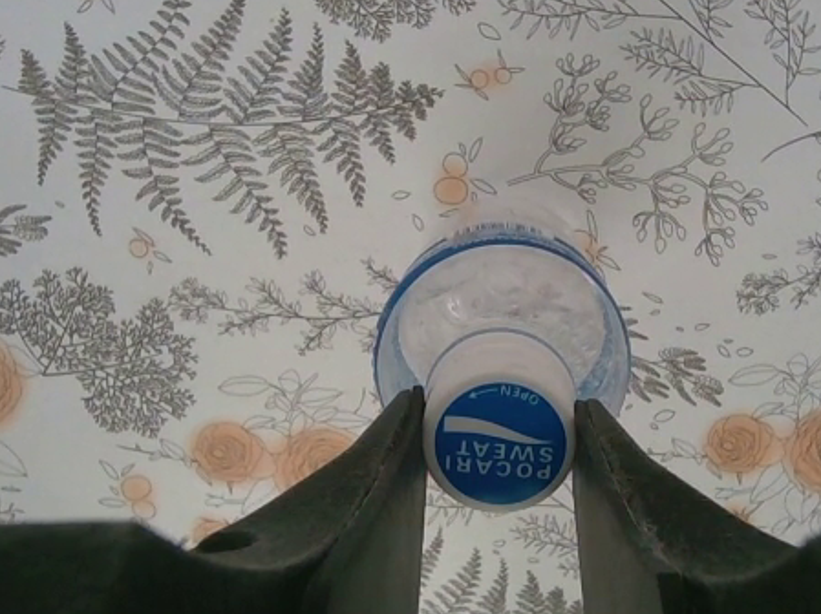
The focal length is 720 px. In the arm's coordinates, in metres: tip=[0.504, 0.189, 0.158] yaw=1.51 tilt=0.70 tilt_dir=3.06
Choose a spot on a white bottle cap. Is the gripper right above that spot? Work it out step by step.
White bottle cap: at (498, 419)
Spot straight below the gripper: (503, 409)
Offset right in the image ≈ -0.001 m
Offset up in the image ≈ 0.006 m
Image right, in the arm's axes = (cos(yaw), sin(yaw)) = (cos(1.51), sin(1.51)) = (0.061, 0.998)
Image up, in the arm's axes = (-sin(yaw), cos(yaw)) = (-0.998, 0.061)
Move = offset right * image right + offset up * image up = -0.001 * (0.061, 0.998) + 0.006 * (-0.998, 0.061) = (-0.006, -0.001) m
New position = tip + move = (0.504, 0.189) + (-0.006, -0.001) = (0.498, 0.188) m
Distance to move = sqrt((-0.006)^2 + (-0.001)^2) = 0.006 m
Lined up (within 0.02 m)? 0.006 < 0.02, so yes
